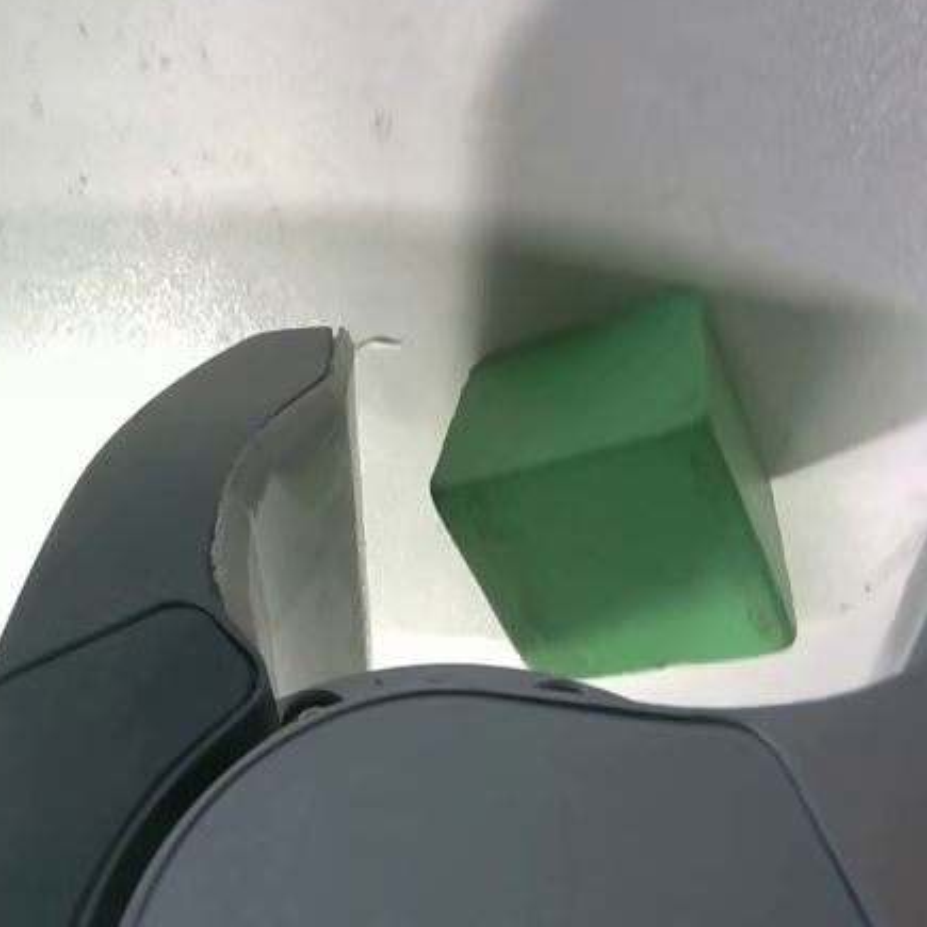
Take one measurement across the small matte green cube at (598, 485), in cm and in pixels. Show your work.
True span: about 5.5 cm
Opposite edges: (548, 336), (660, 668)
Apparent span = sqrt((660 - 548)^2 + (668 - 336)^2) = 350 px
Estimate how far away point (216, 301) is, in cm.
16.2
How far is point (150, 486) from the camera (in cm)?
8.6
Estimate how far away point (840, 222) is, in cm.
12.0
